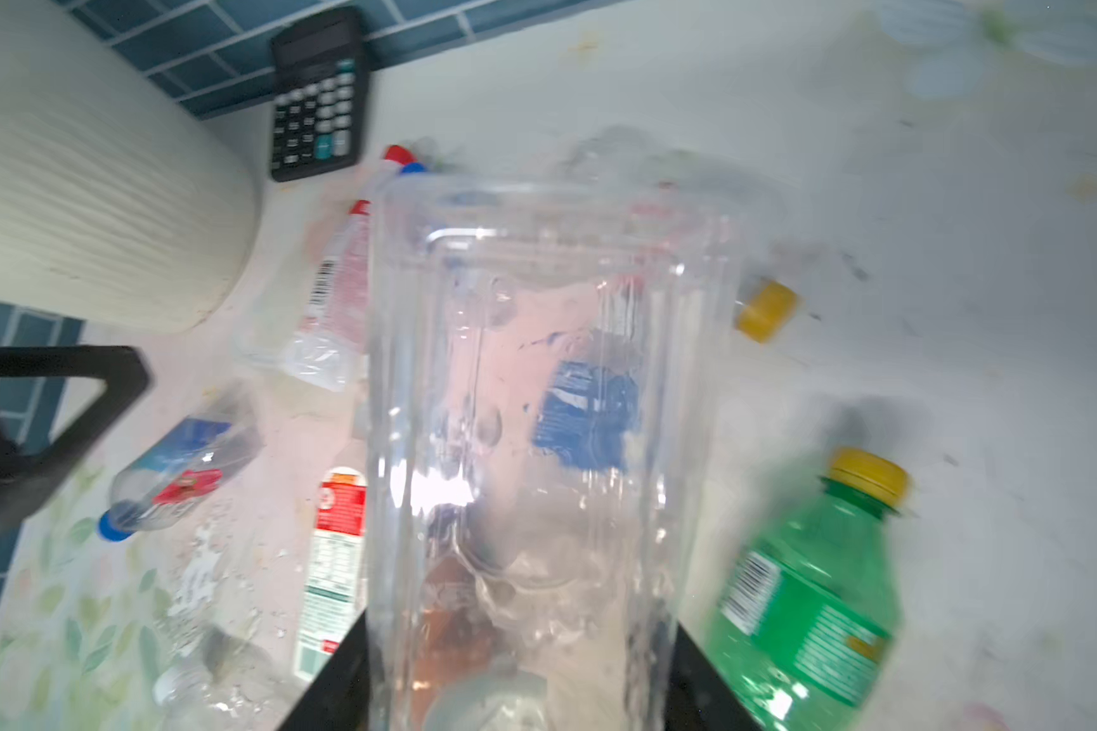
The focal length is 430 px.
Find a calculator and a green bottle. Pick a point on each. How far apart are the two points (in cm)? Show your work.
Calculator: pixel (321, 63), depth ≈ 44.3 cm
Green bottle: pixel (807, 621), depth ≈ 17.7 cm
Gap in the image plane ≈ 50.4 cm
Depth gap = 44.3 − 17.7 = 26.6 cm
Total distance = √(gap in the image plane² + depth gap²) = √(50.4² + 26.6²) = 57.0 cm
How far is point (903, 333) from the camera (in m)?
0.236
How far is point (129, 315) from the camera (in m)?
0.426
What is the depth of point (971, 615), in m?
0.203
